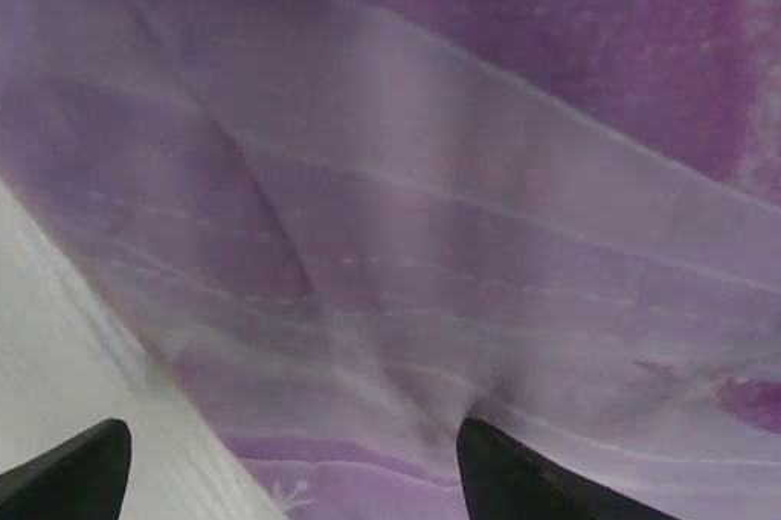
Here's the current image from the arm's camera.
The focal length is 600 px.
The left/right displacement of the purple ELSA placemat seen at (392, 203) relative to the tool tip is 2.1 cm to the right.
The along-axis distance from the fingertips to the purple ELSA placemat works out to 1.6 cm.
